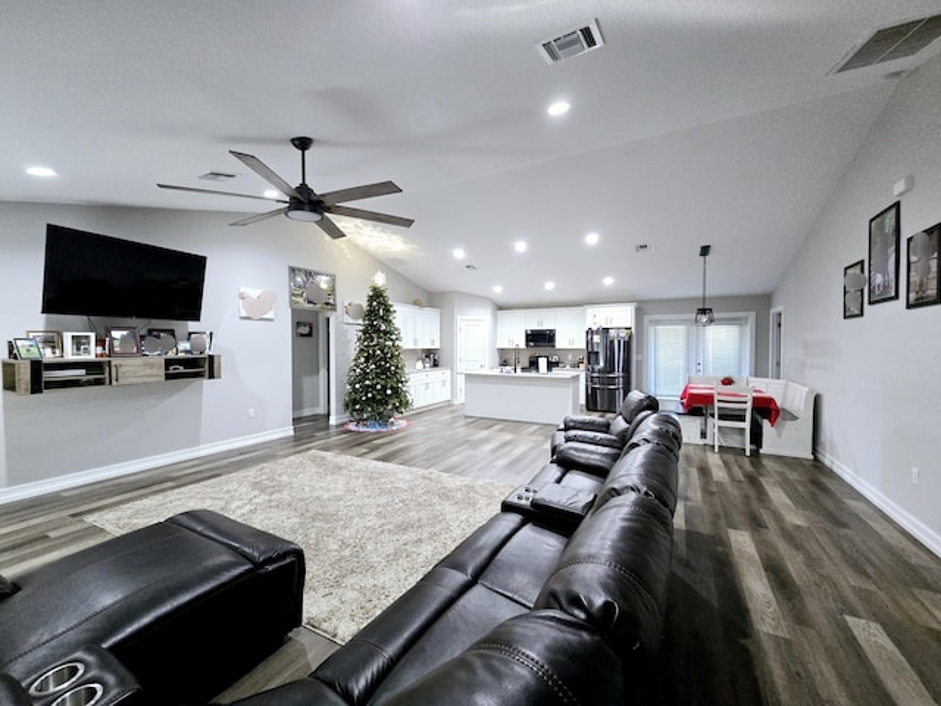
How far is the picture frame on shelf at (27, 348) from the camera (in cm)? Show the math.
Edge pixels: (13, 349), (41, 349)
Physical size ≈ 24.5 cm
Apparent size = 41 - 13 = 28 px
Focal length ≈ 400 px
Distance from the camera = focal length * physical size / apparent size = 400 * 24.5 / 28 = 350.0 cm
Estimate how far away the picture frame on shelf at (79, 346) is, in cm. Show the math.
Edge pixels: (62, 345), (96, 345)
Physical size ≈ 32.5 cm
Apparent size = 96 - 62 = 34 px
Distance from the camera = focal length * physical size / apparent size = 400 * 32.5 / 34 = 382.4 cm
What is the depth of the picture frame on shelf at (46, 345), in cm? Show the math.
Edge pixels: (26, 335), (61, 335)
Physical size ≈ 33.3 cm
Apparent size = 61 - 26 = 35 px
Distance from the camera = focal length * physical size / apparent size = 400 * 33.3 / 35 = 380.6 cm
